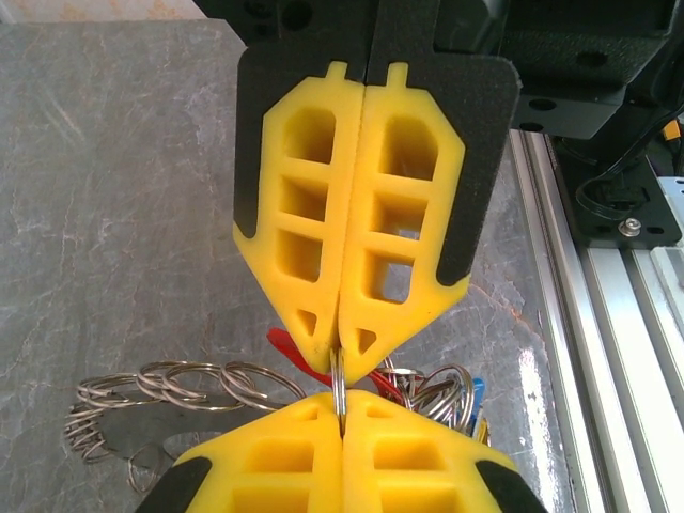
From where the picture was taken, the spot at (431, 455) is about 7.1 centimetres away.
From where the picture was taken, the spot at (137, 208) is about 35.3 centimetres away.
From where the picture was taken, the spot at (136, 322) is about 29.0 centimetres away.
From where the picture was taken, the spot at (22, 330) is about 29.2 centimetres away.
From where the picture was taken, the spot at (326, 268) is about 8.5 centimetres away.
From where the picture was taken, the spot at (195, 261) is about 31.6 centimetres away.
